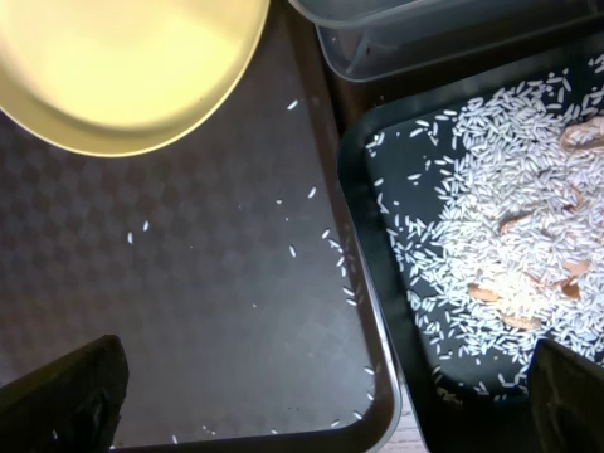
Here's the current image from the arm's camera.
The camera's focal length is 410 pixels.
Q1. I'm teleoperating. How do I nudge the gripper in its own frame to get to the black tray at (490, 427) (inches)? A rough figure will do. Don't use digits.
A1. right by four inches, then down by five inches, then forward by three inches

